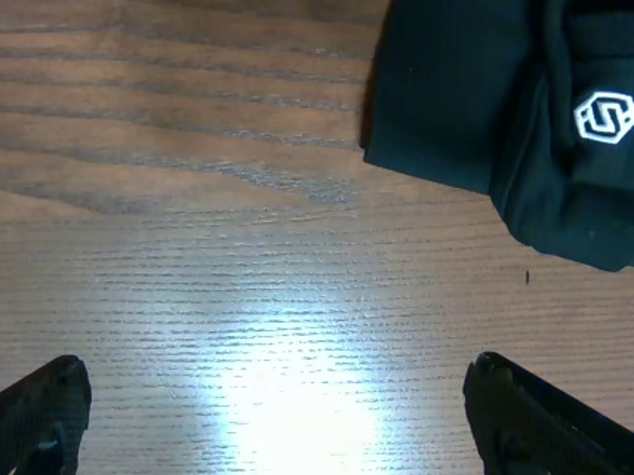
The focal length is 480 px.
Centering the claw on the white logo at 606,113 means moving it 10.9 centimetres to the right and 3.2 centimetres up.
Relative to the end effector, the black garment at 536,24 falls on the right.
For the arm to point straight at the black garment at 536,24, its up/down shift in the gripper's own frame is 5.6 centimetres up.
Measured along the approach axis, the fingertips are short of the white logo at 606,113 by 8.5 centimetres.
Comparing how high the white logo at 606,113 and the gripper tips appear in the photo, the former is higher.
